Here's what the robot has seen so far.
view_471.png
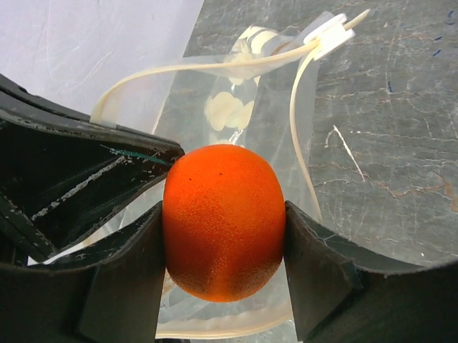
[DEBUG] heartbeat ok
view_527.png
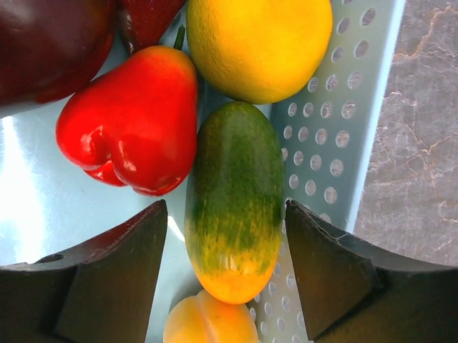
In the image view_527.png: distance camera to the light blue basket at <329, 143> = 14.8 cm
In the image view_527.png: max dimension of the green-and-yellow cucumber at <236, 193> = 11.0 cm
